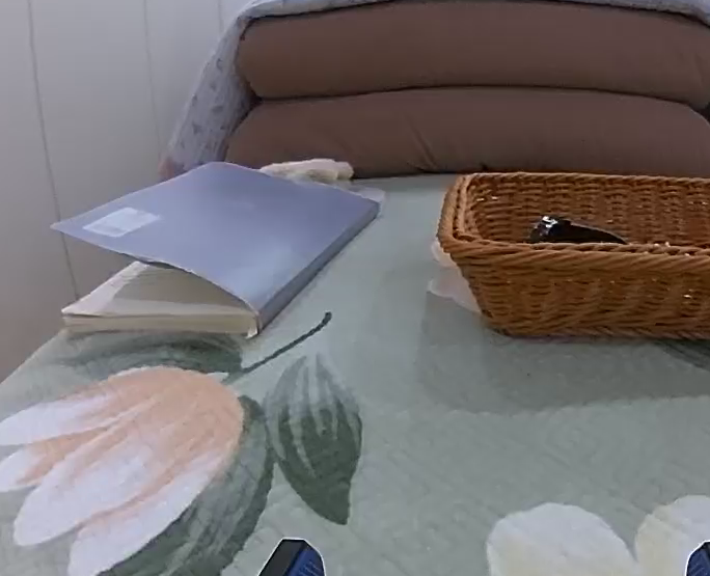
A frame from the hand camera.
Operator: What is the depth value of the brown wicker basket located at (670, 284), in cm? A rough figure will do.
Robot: 31 cm
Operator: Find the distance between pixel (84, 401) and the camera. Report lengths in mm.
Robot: 357 mm
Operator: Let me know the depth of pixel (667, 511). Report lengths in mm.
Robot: 216 mm
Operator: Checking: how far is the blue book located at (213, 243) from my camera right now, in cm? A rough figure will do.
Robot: 46 cm
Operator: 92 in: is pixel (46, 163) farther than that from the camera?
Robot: no
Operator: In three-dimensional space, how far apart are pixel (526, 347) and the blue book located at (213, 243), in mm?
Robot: 238 mm
